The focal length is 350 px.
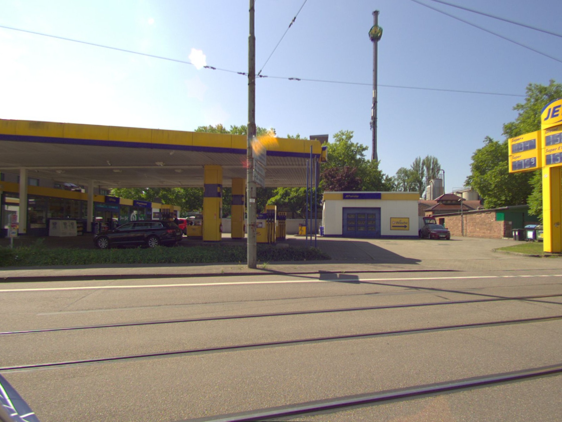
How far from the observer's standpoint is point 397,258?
15702 mm

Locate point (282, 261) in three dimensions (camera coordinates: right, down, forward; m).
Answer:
(0.05, 1.90, 13.55)

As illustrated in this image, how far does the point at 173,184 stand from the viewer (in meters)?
30.8

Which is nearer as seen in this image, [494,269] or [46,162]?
[494,269]

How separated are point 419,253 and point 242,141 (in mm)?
10878

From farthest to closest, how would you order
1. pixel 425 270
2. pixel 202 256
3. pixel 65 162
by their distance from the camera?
pixel 65 162 > pixel 202 256 > pixel 425 270

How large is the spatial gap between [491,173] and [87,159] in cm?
3945

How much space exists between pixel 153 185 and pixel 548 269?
28.7 meters

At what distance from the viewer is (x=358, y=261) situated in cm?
1416

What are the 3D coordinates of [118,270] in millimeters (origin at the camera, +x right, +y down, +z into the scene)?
(-5009, 1787, 10743)

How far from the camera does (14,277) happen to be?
9.71 meters

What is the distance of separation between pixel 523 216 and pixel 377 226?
1632 cm

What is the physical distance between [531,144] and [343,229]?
59.7 ft

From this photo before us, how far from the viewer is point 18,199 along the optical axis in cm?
2229

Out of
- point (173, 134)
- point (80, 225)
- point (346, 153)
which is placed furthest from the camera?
point (346, 153)

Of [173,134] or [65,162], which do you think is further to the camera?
[65,162]

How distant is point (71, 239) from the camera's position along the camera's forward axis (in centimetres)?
2592

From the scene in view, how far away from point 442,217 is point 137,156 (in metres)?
48.2

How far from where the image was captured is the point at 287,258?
14.4 meters

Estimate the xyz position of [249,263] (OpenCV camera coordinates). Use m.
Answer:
(-1.12, 1.82, 12.50)

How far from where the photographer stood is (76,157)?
741 inches

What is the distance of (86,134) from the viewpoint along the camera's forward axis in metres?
15.1
